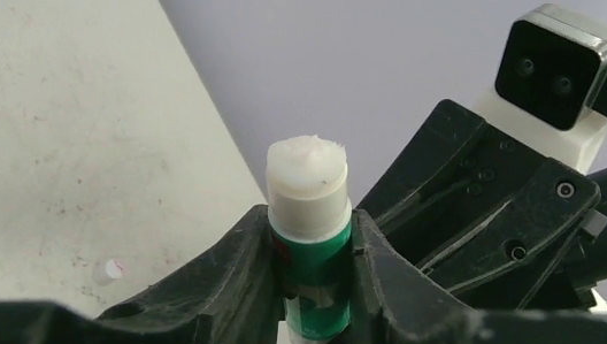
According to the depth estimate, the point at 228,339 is 8.2 centimeters from the camera.
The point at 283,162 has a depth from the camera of 11.1 centimeters.
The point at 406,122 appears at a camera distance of 77.1 centimeters.
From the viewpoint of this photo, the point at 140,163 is 60.7 centimeters away.
